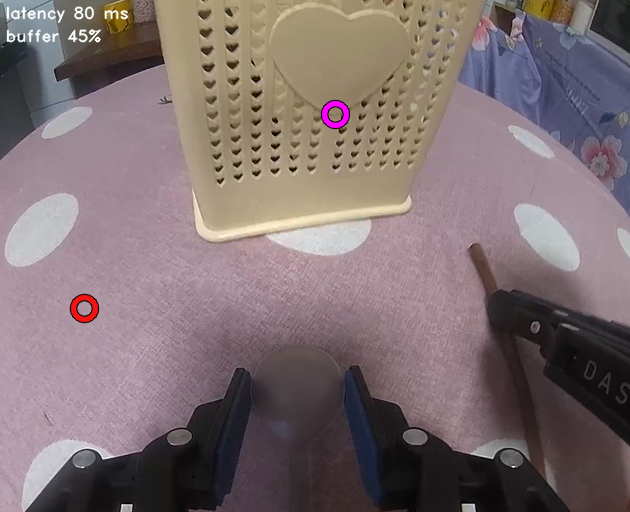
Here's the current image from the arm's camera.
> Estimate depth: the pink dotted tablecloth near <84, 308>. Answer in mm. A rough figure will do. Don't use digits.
one hundred thirty-five millimetres
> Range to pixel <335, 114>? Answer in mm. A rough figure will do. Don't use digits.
one hundred thirty-three millimetres
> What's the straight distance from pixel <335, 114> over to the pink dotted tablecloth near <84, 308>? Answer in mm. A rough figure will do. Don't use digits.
one hundred fifty-two millimetres
